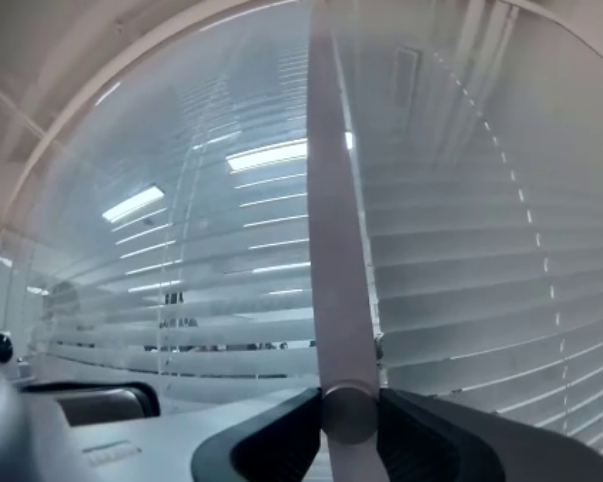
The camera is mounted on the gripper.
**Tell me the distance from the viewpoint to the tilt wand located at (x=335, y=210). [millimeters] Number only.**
130

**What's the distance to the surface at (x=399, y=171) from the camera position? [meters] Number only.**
0.168

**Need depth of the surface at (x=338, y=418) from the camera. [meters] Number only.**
0.082

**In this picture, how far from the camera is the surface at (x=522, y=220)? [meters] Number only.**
0.127

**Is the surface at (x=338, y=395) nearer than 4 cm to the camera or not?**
nope

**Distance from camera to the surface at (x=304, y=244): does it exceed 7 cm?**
yep

